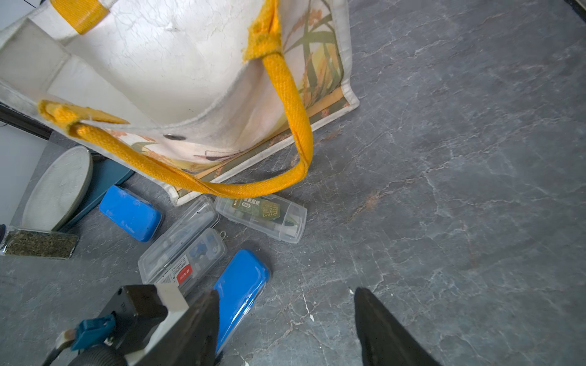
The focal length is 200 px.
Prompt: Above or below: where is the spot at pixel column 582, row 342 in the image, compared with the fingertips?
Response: below

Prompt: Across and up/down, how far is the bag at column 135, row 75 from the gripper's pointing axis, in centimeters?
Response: left: 18.0, up: 8.5

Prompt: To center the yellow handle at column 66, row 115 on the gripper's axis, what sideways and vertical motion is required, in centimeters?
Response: left: 13.1, up: 6.7

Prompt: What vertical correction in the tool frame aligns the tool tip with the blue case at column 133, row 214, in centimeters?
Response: down: 11.1

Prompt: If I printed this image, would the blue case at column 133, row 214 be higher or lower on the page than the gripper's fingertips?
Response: higher

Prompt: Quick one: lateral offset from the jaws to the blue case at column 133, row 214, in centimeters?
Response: left: 26.0

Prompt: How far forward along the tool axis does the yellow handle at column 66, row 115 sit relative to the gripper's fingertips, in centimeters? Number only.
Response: 6.0

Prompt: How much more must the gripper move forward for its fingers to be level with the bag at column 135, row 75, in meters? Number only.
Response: 0.203

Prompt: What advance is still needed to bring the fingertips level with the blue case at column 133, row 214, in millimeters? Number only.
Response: 220

